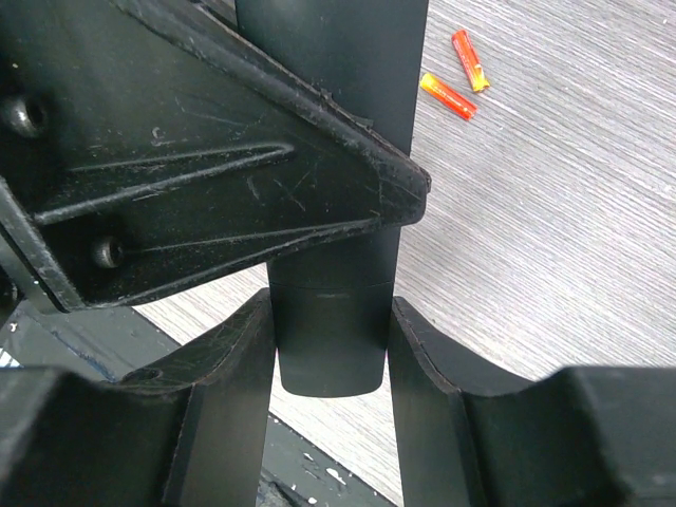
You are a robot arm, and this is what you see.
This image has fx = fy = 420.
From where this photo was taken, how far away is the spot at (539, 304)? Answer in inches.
about 11.2in
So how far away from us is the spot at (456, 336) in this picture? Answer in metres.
about 0.293m
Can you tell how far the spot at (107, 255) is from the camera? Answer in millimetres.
about 88mm
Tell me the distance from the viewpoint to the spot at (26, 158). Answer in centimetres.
about 7.0cm
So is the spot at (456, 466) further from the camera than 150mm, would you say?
no
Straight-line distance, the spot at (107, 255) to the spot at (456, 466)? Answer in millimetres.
about 79mm
